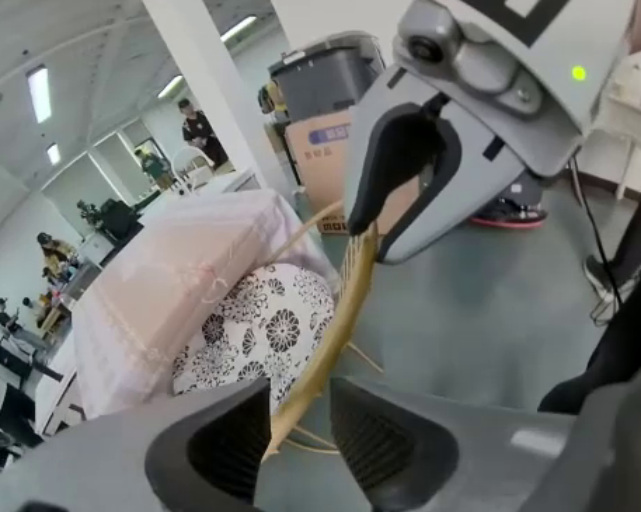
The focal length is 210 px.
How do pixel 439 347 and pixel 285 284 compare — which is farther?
pixel 439 347

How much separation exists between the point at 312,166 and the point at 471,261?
3.166 feet

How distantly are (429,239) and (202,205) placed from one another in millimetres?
676

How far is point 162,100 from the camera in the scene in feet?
12.97

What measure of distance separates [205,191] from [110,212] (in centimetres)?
284.3

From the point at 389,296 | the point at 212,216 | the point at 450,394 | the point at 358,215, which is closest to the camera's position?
the point at 358,215

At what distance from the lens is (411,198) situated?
3.421 feet

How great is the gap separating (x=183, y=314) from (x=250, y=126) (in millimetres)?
1319

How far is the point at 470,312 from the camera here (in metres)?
0.79

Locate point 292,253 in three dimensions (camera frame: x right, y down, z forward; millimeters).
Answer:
(-74, -8, 558)

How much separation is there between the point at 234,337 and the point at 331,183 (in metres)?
0.96

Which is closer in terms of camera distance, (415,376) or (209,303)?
(209,303)

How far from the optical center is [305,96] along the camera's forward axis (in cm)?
104.0

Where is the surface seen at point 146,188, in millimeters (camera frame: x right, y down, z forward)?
(-4272, -1792, 4233)

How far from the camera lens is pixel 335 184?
115.4 centimetres

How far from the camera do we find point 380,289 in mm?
1014

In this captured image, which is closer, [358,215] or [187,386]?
[358,215]

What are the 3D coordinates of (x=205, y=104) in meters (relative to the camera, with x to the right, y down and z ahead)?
(-0.696, -0.977, 1.086)

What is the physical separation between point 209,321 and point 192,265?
19.4 cm

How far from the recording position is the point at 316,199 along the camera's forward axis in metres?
1.27

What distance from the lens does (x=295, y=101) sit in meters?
1.09

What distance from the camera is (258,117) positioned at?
1.25 meters

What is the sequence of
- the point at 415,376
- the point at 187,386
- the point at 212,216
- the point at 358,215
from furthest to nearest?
the point at 415,376, the point at 212,216, the point at 187,386, the point at 358,215
